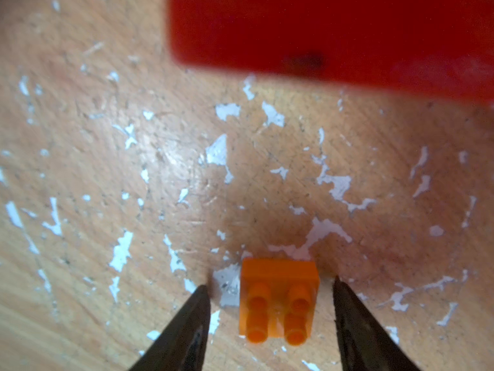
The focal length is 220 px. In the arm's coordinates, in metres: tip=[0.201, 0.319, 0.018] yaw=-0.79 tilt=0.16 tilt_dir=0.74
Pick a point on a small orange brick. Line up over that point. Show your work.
Small orange brick: at (279, 301)
Where the gripper would land: (273, 295)
Error right in the picture ≈ 0.002 m
Error up in the picture ≈ 0.004 m
Picture right, in the arm's axes = (cos(yaw), sin(yaw)) = (cos(-0.79), sin(-0.79)) = (0.704, -0.710)
Picture up, in the arm's axes = (-sin(yaw), cos(yaw)) = (0.710, 0.704)
Move = error right × picture right + error up × picture up = 0.002 × (0.704, -0.710) + 0.004 × (0.710, 0.704) = (0.004, 0.001) m
Target = tip + move = (0.201, 0.319) + (0.004, 0.001) = (0.205, 0.320) m
Distance to move = √(0.004² + 0.001²) = 0.004 m
Already lined up (within 0.02 m)? 0.004 < 0.02, so yes
